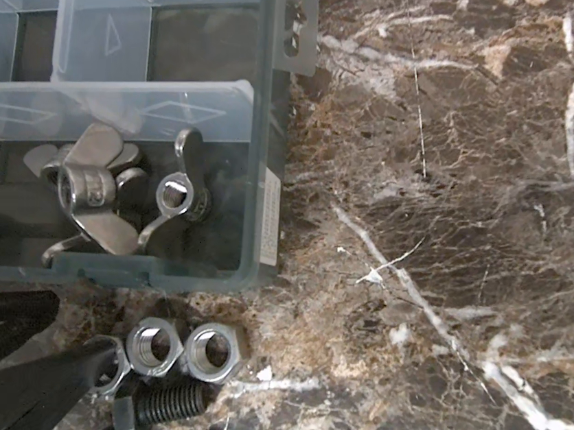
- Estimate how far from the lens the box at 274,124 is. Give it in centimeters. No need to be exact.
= 19
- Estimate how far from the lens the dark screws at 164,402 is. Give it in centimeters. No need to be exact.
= 20
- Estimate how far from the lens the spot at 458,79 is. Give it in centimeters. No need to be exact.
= 21
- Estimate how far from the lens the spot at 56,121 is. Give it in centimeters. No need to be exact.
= 22
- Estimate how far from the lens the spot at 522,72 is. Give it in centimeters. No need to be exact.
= 20
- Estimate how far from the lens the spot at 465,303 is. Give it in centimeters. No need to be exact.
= 19
